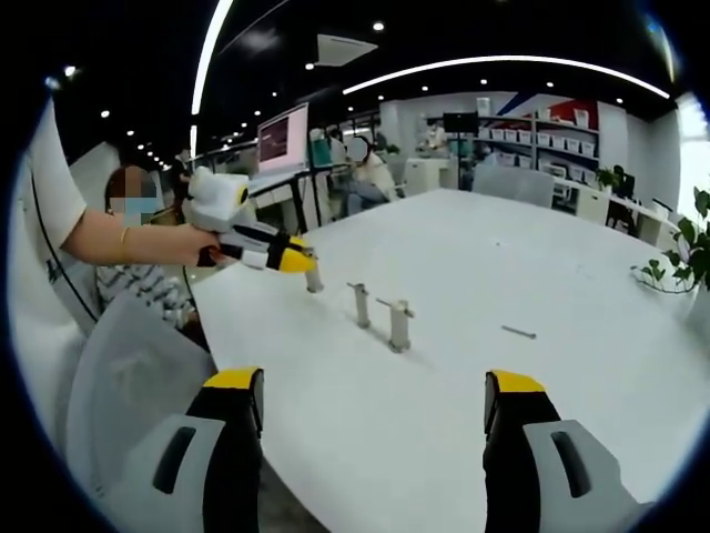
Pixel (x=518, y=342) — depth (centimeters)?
24.7 centimetres
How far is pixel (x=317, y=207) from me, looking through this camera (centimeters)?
202.9 centimetres
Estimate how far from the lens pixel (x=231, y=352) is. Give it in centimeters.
27.7 centimetres
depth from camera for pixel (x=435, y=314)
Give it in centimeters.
31.9 centimetres
